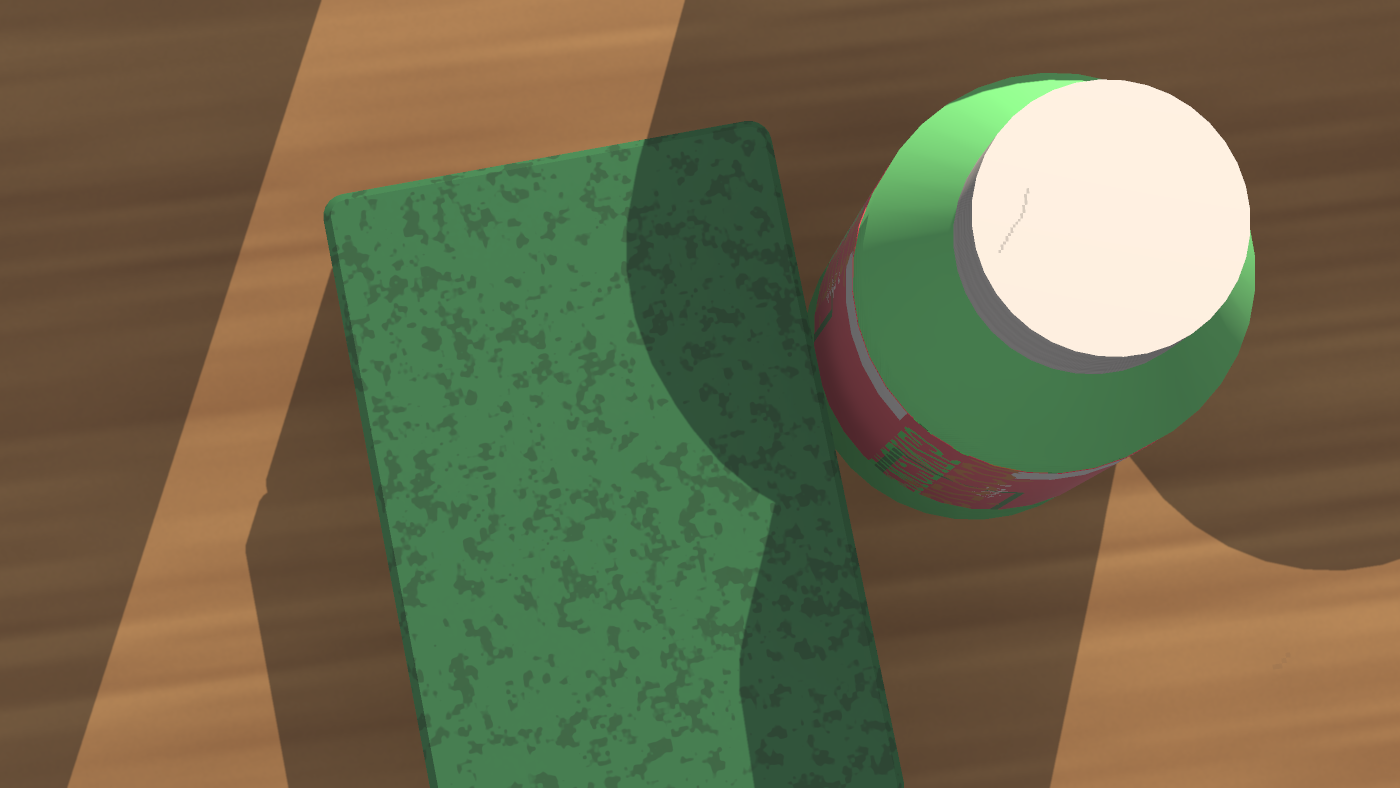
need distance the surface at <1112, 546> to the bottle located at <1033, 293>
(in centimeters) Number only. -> 10.3
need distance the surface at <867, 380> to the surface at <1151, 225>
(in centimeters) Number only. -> 5.5
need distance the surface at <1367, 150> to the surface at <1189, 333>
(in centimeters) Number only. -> 11.6
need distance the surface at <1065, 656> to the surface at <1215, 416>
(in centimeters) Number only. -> 3.9
